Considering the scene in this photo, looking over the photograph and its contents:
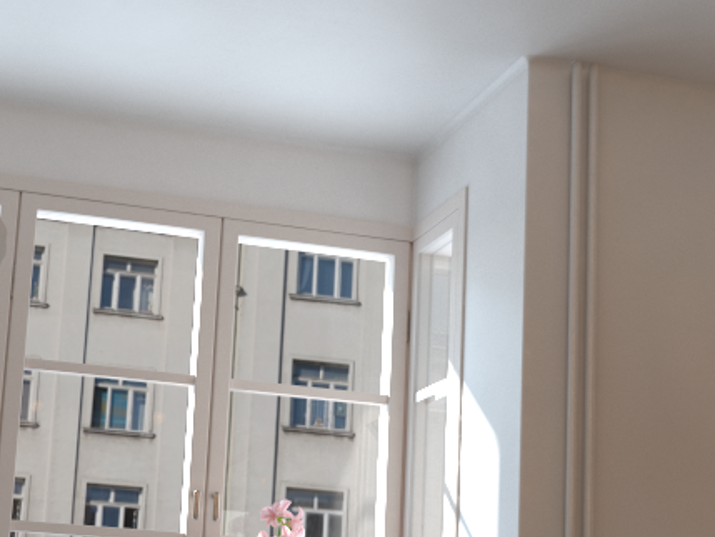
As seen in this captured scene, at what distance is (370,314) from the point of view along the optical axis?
5653 cm

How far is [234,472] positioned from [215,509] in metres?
51.0

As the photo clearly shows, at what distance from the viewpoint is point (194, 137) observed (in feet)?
16.8

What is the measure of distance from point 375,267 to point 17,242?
5218 cm

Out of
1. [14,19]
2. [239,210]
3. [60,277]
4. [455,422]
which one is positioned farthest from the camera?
[60,277]

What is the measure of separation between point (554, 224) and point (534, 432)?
0.63m

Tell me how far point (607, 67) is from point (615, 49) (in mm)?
134

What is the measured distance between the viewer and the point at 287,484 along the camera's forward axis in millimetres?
54873

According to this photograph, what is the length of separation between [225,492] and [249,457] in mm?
1589

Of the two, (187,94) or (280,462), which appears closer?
(187,94)

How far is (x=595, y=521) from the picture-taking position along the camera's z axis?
4205mm

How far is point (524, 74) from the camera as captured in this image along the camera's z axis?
4522 millimetres

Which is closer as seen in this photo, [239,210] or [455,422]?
[455,422]

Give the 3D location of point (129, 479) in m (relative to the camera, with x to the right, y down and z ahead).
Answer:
(-9.00, 8.30, 57.30)

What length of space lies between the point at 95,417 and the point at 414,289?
54129 millimetres

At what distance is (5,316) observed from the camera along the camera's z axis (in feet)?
15.6

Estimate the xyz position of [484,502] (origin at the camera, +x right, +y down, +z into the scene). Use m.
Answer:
(0.38, 0.70, 4.39)

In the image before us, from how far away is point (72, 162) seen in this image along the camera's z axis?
497cm

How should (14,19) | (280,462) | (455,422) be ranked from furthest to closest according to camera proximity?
(280,462) → (455,422) → (14,19)

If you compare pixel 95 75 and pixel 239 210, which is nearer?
pixel 95 75

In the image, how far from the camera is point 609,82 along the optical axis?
4.57 m

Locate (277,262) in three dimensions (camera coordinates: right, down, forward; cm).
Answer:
(-311, -21, 5720)

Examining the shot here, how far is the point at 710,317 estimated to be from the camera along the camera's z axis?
14.7ft
